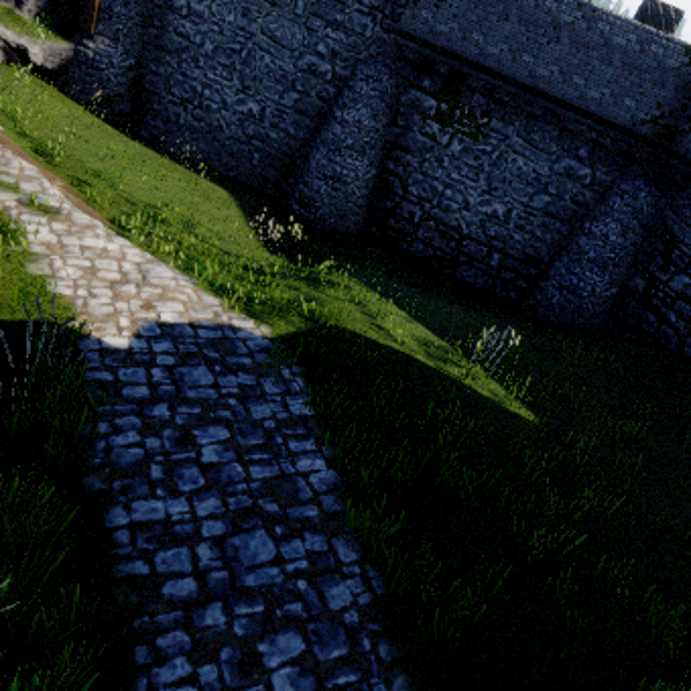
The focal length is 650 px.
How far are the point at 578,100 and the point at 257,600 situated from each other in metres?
14.8

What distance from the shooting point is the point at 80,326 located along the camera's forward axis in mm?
9225

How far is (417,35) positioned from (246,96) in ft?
20.0

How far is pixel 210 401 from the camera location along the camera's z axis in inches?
359

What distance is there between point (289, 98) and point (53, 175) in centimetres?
809

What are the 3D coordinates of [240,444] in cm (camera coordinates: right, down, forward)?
(-123, 113, 866)

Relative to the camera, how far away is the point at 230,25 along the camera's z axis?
19394 millimetres

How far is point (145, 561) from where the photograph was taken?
7.14m

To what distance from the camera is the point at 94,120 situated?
18.7m

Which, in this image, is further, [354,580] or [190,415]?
[190,415]

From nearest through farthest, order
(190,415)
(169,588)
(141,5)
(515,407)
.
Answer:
(169,588)
(190,415)
(515,407)
(141,5)

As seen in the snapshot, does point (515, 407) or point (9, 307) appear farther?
point (515, 407)

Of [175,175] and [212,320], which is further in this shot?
[175,175]

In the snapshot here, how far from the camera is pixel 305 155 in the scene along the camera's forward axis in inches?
791

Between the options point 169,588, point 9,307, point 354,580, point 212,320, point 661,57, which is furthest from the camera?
point 661,57

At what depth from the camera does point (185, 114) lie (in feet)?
70.0

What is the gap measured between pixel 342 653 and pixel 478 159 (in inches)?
587

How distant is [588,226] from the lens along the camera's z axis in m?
17.4

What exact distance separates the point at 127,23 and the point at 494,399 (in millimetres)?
16644

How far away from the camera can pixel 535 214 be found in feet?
61.1

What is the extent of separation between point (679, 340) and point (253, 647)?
46.2 ft

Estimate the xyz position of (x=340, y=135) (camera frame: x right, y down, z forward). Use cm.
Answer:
(-14, -623, 1858)

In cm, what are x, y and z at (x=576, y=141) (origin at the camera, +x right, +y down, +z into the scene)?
(658, -585, 1723)
